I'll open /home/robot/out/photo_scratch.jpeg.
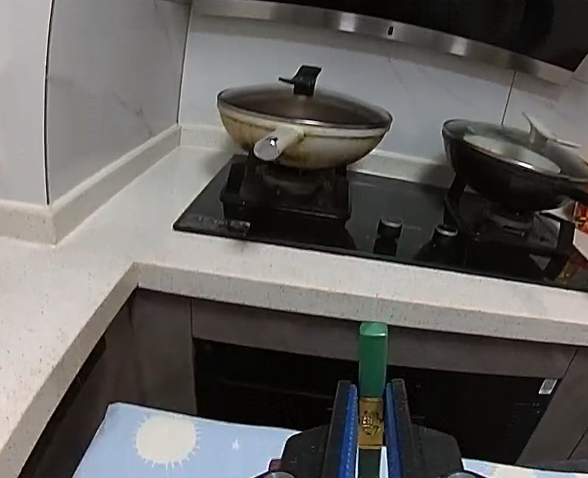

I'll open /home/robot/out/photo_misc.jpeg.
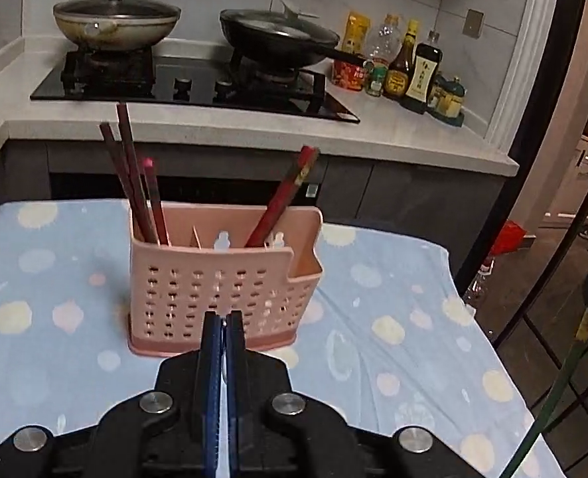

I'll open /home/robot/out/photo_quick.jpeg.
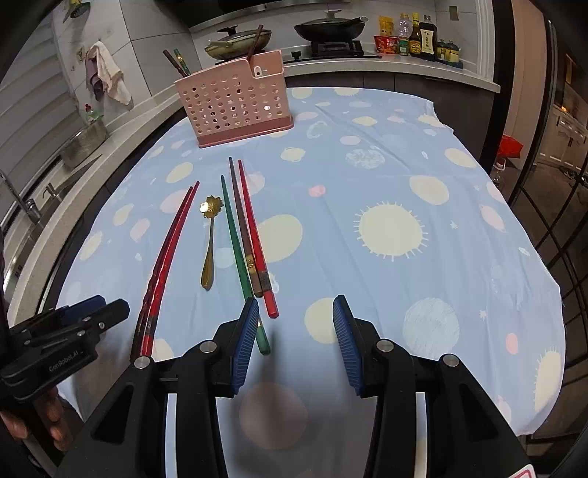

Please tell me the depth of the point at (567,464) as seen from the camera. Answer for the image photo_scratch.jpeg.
40.4 centimetres
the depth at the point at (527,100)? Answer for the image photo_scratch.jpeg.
101.5 centimetres
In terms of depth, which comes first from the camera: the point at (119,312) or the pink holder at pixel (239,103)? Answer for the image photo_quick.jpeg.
The point at (119,312)
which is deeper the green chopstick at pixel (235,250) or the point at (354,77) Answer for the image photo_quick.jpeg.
The point at (354,77)
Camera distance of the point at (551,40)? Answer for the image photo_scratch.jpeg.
85.4 centimetres
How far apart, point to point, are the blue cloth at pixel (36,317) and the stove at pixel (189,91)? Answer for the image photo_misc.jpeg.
65.4 centimetres
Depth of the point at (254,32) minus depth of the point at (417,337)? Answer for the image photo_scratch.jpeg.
39.8 centimetres
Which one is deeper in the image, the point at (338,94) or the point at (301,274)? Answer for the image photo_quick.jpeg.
The point at (338,94)
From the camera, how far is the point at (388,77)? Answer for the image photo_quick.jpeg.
59.8 centimetres
